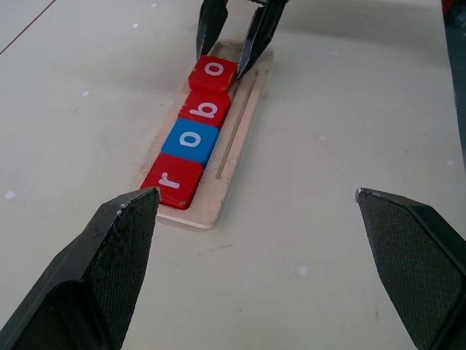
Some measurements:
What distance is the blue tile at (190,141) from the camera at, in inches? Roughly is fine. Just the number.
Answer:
7
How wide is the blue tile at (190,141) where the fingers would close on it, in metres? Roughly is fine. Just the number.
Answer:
0.03
